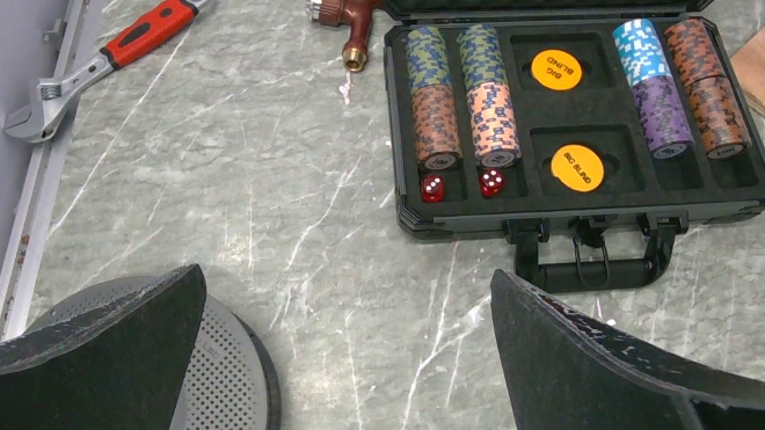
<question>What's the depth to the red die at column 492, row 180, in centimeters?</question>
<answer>43.5 centimeters</answer>
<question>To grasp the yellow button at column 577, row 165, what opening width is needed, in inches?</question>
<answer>1.9 inches</answer>
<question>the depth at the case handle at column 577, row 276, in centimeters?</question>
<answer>43.1 centimeters</answer>
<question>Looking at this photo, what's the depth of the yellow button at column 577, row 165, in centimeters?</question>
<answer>45.5 centimeters</answer>
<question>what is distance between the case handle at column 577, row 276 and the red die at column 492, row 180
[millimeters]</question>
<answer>111 millimeters</answer>
